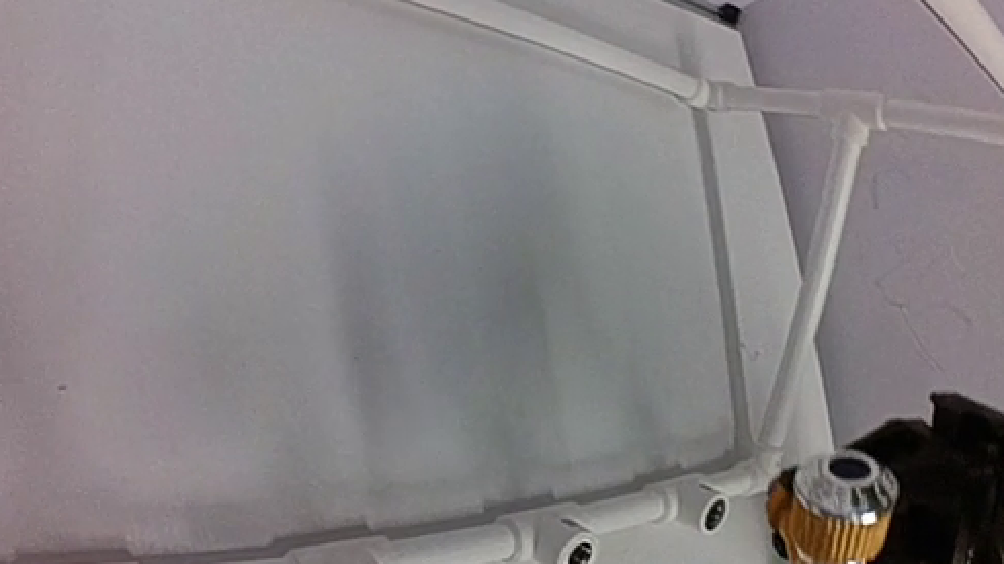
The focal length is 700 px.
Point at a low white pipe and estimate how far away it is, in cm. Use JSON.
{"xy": [851, 132], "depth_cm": 59.7}
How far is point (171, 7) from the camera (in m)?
0.371
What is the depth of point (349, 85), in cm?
45.8
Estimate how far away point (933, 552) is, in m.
0.278
